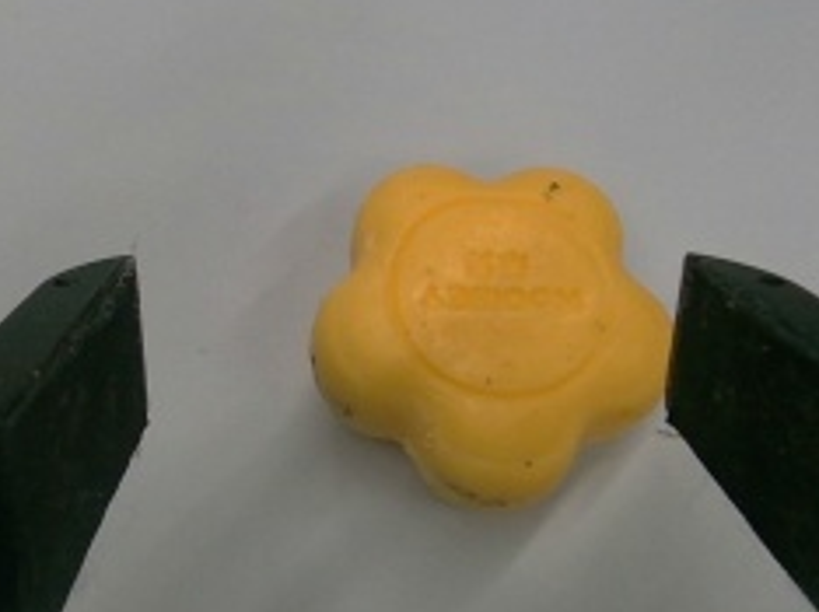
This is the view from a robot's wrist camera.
> What's the yellow flower-shaped soap bar at column 491, row 330's width? Give it in cm. Leave out the unit.
6.3
